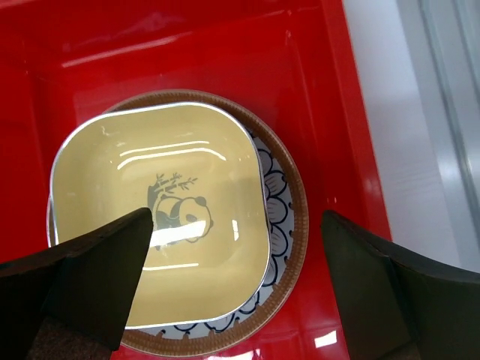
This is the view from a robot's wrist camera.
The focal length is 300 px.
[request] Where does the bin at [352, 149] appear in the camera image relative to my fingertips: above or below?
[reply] In the camera image, the bin at [352, 149] is above the fingertips.
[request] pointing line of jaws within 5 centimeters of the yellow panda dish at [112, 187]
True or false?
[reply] False
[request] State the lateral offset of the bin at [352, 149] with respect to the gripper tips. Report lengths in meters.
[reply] Approximately 0.072 meters to the right.
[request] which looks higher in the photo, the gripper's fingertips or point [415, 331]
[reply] The gripper's fingertips are higher in the photo.
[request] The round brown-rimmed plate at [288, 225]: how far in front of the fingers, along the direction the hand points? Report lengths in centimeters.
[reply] 3.6 centimeters ahead.
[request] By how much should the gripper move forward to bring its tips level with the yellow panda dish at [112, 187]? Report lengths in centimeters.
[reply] About 5.7 centimeters, forward only.
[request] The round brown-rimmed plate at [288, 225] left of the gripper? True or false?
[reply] False
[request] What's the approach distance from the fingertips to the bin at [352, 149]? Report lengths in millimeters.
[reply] 51 millimeters in the pointing direction.
